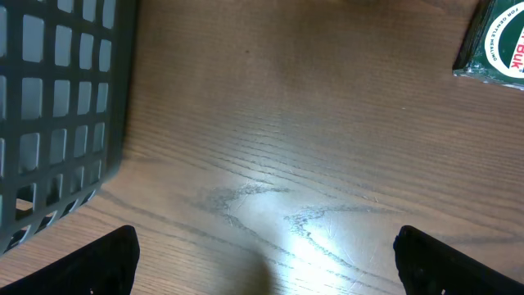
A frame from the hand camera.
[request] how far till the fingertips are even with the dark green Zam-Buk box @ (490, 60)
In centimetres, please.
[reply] Around 14.6 cm forward.
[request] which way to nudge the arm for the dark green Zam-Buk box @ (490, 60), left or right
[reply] That's right.
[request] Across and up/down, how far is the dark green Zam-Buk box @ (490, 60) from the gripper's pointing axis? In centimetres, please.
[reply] Shift 17.8 cm right and 4.3 cm up.
